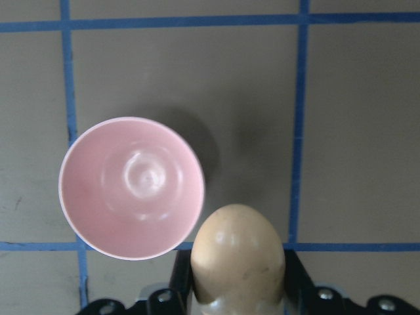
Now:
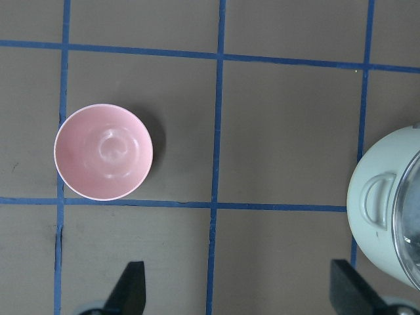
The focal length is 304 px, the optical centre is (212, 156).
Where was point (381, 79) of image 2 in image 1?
out of view
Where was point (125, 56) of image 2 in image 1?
[154, 34]
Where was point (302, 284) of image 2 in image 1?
out of view
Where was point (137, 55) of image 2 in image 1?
[172, 30]
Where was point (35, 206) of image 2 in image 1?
[49, 252]
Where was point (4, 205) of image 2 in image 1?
[11, 252]
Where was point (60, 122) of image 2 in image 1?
[70, 139]
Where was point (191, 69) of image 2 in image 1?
[255, 47]
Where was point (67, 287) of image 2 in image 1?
out of view
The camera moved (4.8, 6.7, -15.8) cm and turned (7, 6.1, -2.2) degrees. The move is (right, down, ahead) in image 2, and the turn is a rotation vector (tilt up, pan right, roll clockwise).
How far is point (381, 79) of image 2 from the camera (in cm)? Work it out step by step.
Match in image 1: out of view, so can't triangulate
Depth by eye ≈ 50.5 cm
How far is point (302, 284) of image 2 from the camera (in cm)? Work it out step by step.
Match in image 1: out of view, so can't triangulate
Depth by eye ≈ 50.6 cm
